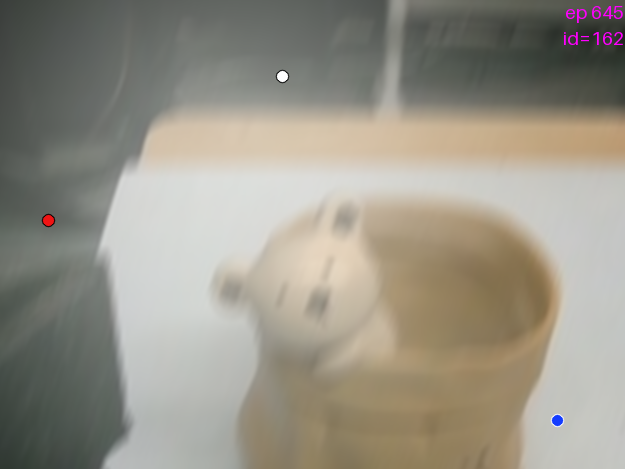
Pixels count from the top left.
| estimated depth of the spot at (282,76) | 195.1 centimetres |
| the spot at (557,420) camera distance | 23.2 centimetres |
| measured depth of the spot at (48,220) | 134.0 centimetres |
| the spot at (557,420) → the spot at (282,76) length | 180.1 centimetres |
